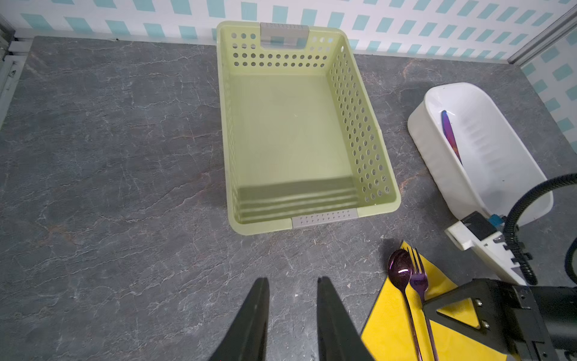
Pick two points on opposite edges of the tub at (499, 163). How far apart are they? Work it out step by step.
Physical size ≈ 16.8 cm
Opposite edges: (432, 177), (509, 123)
Apparent size = √((509 − 432)² + (177 − 123)²) = 94 px
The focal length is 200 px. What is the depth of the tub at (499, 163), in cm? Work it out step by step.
Distance = focal length × physical size ÷ apparent size = 200 × 16.8 ÷ 94 = 35.7 cm
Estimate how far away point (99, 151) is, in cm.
28.7
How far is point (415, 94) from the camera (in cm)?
44.9
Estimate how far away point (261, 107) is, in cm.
35.7
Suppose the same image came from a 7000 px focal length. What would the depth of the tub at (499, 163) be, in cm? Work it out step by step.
Distance = focal length × physical size ÷ apparent size = 7000 × 16.8 ÷ 94 = 1251.1 cm
